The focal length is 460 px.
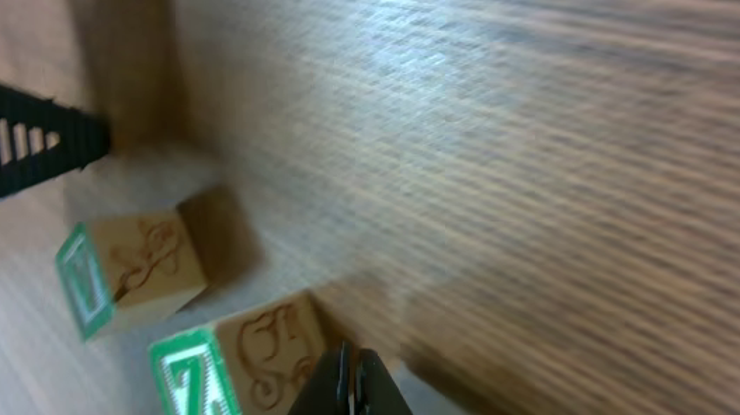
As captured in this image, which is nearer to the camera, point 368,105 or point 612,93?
point 612,93

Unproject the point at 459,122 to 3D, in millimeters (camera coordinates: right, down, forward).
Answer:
(17, -17, 89)

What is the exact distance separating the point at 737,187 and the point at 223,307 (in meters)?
0.126

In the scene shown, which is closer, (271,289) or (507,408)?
(507,408)

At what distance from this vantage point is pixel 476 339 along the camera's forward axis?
9.3 centimetres

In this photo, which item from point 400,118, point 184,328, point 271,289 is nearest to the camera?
point 400,118

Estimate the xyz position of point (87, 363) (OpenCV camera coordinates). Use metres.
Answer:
(-0.130, 0.072, 0.204)

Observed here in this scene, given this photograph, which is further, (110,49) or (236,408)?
(110,49)

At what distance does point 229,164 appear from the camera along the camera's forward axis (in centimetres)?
13.0

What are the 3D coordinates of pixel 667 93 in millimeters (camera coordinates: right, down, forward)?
(45, -17, 70)

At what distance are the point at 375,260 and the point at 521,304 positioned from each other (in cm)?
3.3

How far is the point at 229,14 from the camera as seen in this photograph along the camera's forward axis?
122 millimetres

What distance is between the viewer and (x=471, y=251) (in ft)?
0.299

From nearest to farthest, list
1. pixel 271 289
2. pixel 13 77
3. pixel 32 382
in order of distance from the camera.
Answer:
1. pixel 271 289
2. pixel 13 77
3. pixel 32 382

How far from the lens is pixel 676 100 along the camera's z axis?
0.229ft

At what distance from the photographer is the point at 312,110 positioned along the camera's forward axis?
0.360ft

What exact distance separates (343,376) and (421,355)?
0.084 ft

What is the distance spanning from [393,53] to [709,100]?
5.5 centimetres

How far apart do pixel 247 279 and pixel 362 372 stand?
62mm

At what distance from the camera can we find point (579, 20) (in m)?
0.076

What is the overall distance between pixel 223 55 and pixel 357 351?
8.8 cm

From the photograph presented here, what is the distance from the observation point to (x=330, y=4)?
103 mm

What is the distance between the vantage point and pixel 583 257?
0.080 meters
